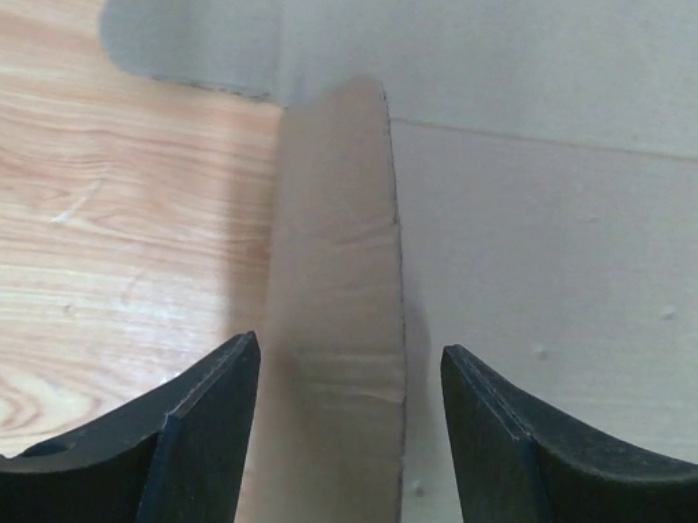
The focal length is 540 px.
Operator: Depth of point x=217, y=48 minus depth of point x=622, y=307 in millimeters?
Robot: -26 millimeters
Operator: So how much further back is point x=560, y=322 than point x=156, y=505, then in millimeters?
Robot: 120 millimeters
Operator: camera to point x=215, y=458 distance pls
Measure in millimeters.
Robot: 104 millimeters
